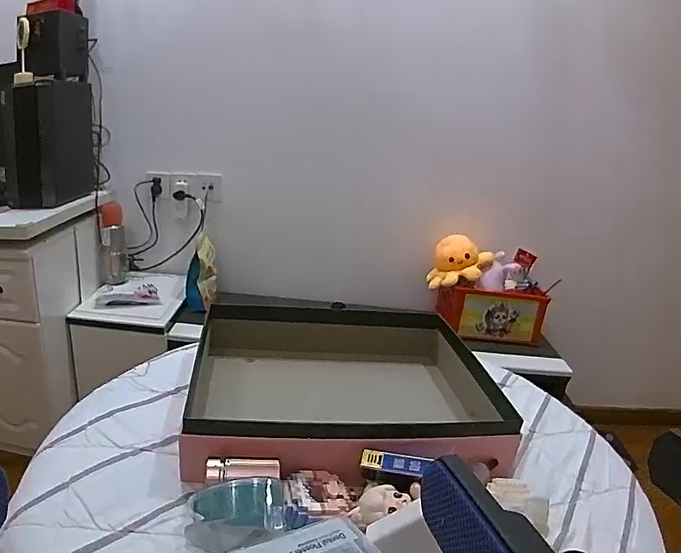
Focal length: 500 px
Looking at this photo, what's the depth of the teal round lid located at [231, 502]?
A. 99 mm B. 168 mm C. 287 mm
C. 287 mm
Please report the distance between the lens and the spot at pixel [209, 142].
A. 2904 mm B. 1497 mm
B. 1497 mm
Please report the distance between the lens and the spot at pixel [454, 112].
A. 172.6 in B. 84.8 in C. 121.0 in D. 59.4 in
D. 59.4 in
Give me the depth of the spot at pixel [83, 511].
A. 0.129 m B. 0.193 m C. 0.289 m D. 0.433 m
C. 0.289 m
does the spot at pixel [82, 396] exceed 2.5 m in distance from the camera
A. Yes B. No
B. No
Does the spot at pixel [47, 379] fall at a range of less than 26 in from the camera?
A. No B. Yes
A. No
